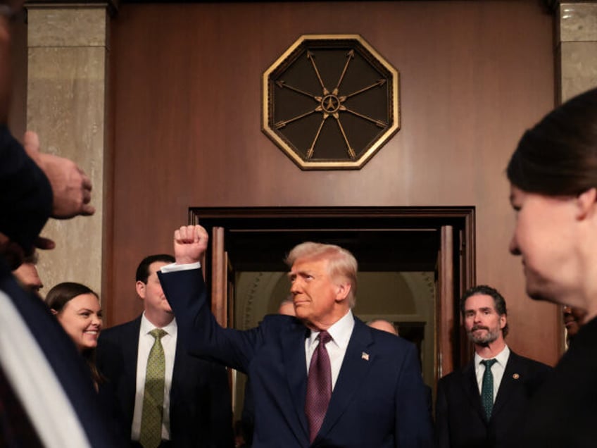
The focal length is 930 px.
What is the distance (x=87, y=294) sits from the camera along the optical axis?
4801 mm

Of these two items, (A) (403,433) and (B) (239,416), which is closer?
(A) (403,433)

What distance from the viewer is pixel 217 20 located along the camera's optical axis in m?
6.61

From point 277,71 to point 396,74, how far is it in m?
0.83

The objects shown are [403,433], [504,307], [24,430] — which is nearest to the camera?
[24,430]

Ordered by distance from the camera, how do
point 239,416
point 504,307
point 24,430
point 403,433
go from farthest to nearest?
point 239,416
point 504,307
point 403,433
point 24,430

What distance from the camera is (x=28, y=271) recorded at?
13.3 feet

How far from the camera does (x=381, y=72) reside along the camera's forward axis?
652cm

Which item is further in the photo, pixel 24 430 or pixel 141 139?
pixel 141 139

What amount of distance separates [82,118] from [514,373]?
327 centimetres

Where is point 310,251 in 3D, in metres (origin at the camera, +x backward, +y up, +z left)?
(-4.53, -0.13, -0.06)

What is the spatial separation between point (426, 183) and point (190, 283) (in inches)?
122

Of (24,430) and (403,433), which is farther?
(403,433)

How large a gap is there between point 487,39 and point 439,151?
34.0 inches

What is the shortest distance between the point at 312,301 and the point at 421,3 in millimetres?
3104

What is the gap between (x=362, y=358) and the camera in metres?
4.20

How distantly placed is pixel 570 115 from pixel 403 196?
209 inches

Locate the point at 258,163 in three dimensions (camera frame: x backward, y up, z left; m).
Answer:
(-6.50, 0.42, 0.28)

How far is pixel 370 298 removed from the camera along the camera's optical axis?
519 inches

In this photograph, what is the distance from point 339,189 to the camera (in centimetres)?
648

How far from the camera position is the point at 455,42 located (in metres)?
6.55

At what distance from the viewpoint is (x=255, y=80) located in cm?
653

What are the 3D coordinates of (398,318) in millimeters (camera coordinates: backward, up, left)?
(-12734, -1293, -1360)
